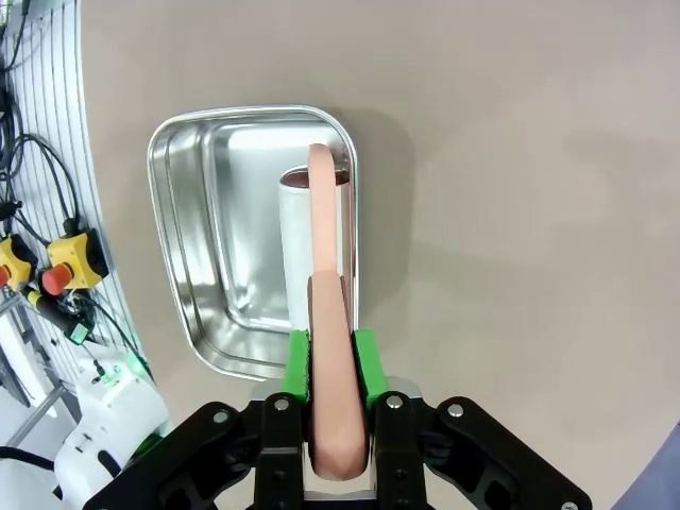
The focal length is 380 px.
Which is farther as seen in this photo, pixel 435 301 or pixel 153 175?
pixel 435 301

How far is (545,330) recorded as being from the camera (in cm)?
26.8

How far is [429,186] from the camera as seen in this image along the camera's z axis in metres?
0.24

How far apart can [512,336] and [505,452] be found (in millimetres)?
214

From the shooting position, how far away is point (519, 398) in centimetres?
30.1

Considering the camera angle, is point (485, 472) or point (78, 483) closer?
point (485, 472)

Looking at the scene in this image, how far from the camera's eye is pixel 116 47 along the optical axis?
0.24 meters

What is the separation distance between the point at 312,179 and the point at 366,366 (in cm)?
9.9

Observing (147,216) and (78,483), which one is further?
(78,483)

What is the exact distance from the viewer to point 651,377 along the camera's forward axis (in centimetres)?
26.4

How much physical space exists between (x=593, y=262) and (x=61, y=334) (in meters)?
0.91

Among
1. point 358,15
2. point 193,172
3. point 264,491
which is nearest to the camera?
point 264,491

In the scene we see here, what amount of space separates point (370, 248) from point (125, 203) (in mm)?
214

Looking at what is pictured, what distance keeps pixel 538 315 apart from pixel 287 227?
0.635 feet

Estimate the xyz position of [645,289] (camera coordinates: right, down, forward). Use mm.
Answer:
(237, 22, 233)

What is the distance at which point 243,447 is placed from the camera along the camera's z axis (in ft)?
0.31

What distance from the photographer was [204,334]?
28.0 cm

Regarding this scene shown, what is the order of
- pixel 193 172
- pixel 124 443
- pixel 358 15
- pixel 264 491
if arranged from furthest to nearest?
pixel 124 443
pixel 193 172
pixel 358 15
pixel 264 491

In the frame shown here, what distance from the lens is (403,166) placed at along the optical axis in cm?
24.0

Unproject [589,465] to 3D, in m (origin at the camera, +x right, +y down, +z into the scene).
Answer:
(0.279, 0.230, 0.326)

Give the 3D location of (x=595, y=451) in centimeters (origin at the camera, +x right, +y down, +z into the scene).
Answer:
(27.4, 20.4, 31.5)

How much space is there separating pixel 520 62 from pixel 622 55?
0.245ft

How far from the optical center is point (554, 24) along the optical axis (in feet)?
0.58
